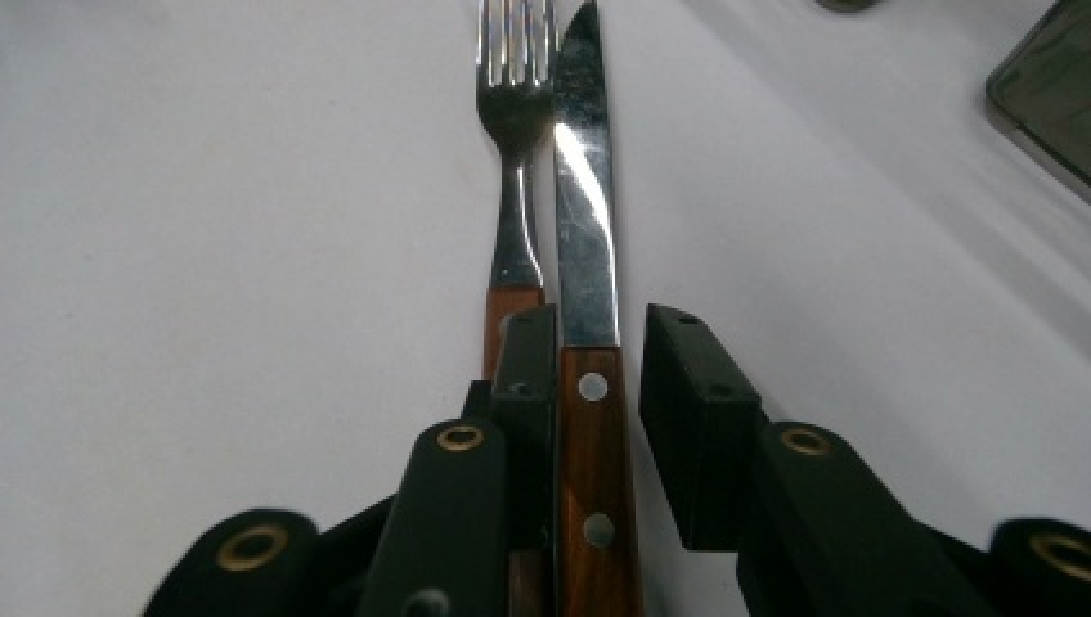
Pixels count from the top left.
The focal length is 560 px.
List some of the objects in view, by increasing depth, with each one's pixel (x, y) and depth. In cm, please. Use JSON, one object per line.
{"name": "knife with wooden handle", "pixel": [595, 548], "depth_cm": 10.2}
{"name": "dark glass tray", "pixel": [1040, 96], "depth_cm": 12.6}
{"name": "fork with wooden handle", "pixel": [515, 57], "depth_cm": 15.9}

